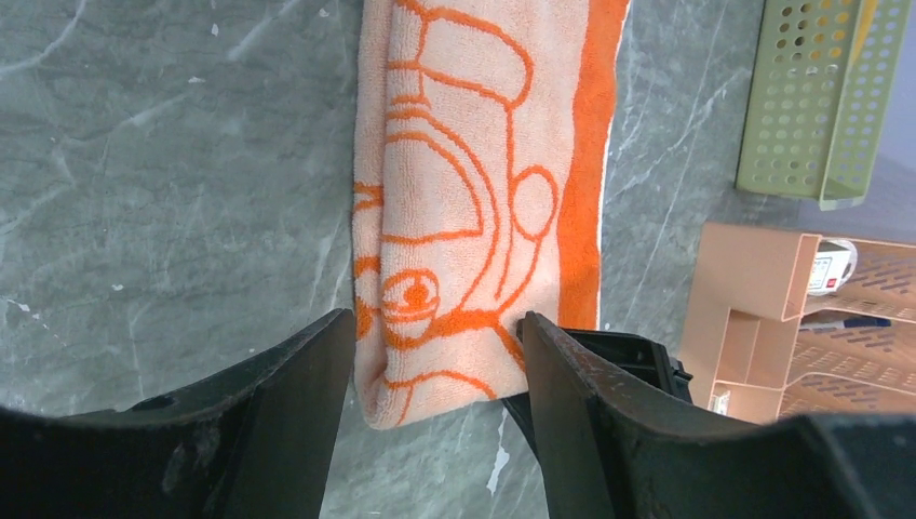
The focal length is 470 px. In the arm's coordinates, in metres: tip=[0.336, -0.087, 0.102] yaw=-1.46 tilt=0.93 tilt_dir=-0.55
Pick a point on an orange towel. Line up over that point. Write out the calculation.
Orange towel: pixel (485, 108)
Spot straight below the gripper: (315, 266)
Error right in the picture ≈ 0.086 m
Error up in the picture ≈ 0.077 m
Picture right, in the arm's axes = (cos(yaw), sin(yaw)) = (cos(-1.46), sin(-1.46)) = (0.111, -0.994)
Picture up, in the arm's axes = (-sin(yaw), cos(yaw)) = (0.994, 0.111)
Move = error right × picture right + error up × picture up = 0.086 × (0.111, -0.994) + 0.077 × (0.994, 0.111) = (0.086, -0.077) m
Goal = tip + move = (0.336, -0.087) + (0.086, -0.077) = (0.422, -0.164) m
Length of the move = √(0.086² + (-0.077)²) = 0.115 m
Lined up before moving (within 0.02 m)? 0.115 ≥ 0.02, so no
